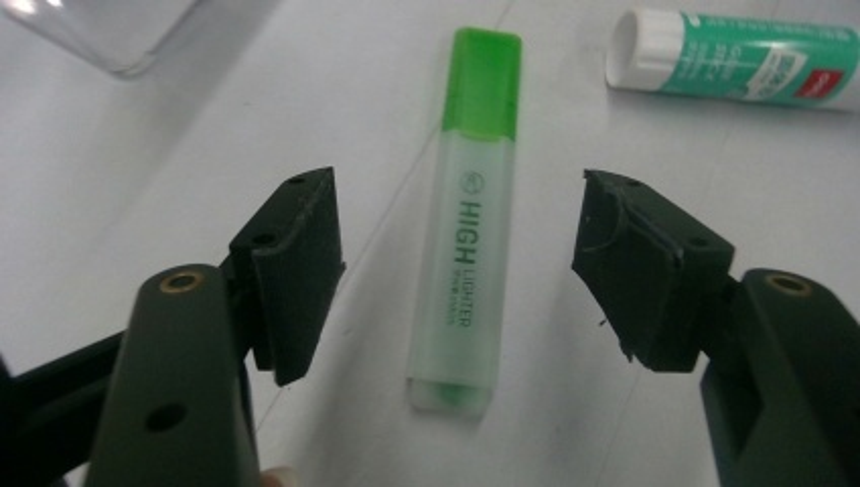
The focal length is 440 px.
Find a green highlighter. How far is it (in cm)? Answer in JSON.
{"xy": [461, 289], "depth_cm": 12.1}
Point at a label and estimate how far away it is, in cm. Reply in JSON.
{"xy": [769, 61], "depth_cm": 13.7}
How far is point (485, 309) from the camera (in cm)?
12.1
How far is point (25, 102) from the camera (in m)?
0.144
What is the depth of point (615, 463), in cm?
12.6
